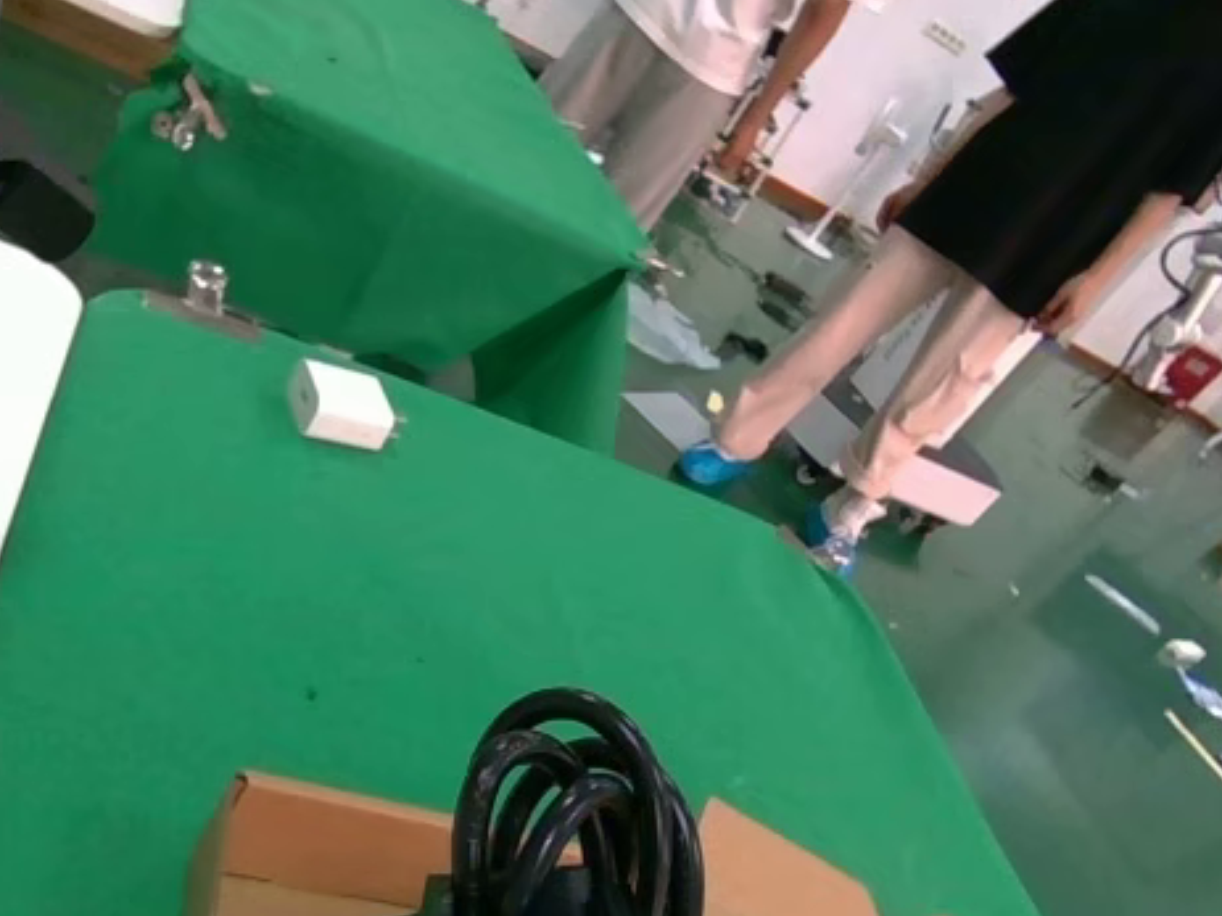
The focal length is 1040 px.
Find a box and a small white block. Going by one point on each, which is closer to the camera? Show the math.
Box: at (299, 864), depth ≈ 36.4 cm
Small white block: at (341, 405), depth ≈ 61.2 cm
Depths: 36.4 < 61.2
Answer: box
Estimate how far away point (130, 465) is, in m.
0.517
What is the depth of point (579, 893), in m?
0.143
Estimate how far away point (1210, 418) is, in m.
6.264
